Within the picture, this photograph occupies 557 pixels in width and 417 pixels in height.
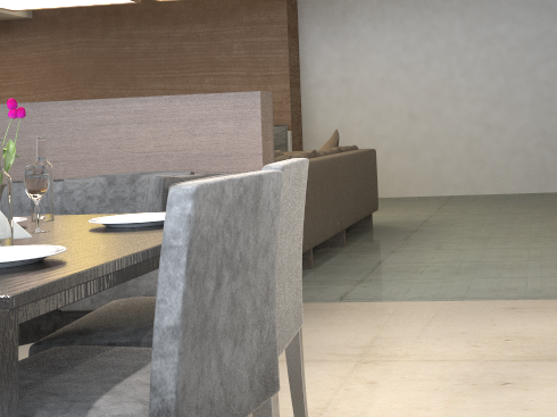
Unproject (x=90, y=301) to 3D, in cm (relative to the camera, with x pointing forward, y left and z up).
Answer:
(423, 75, -36)

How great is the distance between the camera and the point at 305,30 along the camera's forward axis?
36.8 ft

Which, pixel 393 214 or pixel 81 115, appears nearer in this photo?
pixel 81 115

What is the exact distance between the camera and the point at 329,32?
1113 cm

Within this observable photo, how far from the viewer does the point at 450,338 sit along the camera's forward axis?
3.92m

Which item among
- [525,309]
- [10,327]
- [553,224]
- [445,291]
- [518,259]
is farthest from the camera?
[553,224]

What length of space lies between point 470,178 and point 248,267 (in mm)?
9507

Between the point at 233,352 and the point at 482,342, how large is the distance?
2378mm

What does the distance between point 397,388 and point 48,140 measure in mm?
2570

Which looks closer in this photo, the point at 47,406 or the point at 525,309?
the point at 47,406

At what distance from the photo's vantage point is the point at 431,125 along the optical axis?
10.9 metres

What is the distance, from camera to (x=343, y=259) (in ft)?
20.6

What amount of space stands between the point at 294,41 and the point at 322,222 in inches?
211

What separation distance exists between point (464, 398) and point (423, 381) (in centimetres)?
24

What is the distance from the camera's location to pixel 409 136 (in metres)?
11.0

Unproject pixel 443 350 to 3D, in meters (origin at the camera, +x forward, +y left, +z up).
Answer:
(3.72, -0.60, -0.51)

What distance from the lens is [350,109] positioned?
439 inches

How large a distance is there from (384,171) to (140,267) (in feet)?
30.7

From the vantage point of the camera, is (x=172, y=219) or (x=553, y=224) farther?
(x=553, y=224)

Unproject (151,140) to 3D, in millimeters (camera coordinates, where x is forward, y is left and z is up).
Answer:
(4990, 617, 336)

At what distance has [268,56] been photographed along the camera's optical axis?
10829 mm

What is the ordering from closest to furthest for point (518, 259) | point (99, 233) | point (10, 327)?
point (10, 327) → point (99, 233) → point (518, 259)

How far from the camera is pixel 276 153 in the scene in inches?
239
